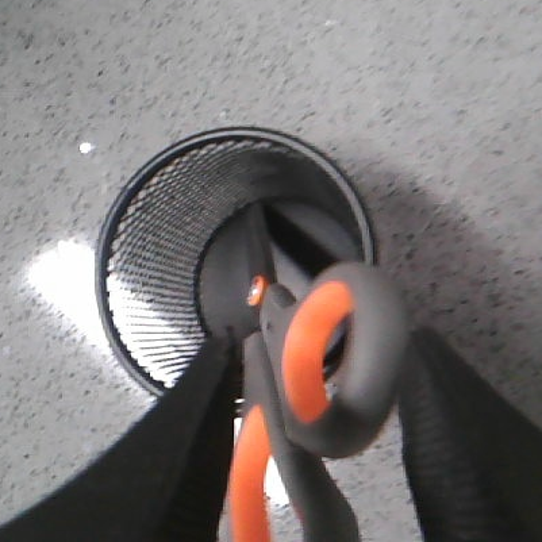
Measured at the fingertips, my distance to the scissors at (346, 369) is 0.8 cm.
